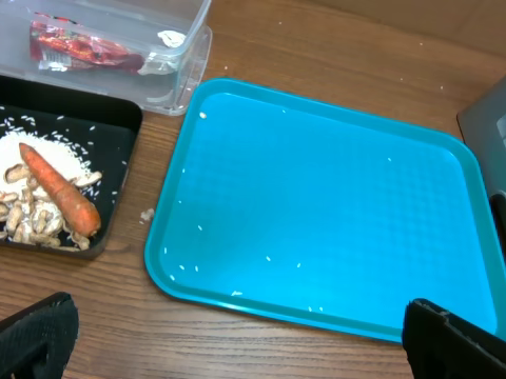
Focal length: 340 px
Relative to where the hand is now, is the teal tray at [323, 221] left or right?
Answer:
right
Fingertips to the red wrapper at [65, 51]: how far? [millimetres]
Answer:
443 mm
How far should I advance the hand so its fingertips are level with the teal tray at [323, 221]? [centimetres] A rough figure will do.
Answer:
28 cm
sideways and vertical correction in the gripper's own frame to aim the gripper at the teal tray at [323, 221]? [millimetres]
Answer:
96 mm to the right, 138 mm down
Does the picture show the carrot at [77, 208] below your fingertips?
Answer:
no
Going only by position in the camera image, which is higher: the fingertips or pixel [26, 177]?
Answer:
pixel [26, 177]
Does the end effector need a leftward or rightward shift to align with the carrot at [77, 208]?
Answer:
left
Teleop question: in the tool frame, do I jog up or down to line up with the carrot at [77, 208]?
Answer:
down
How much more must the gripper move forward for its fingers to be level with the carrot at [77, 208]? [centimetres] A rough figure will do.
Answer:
21 cm
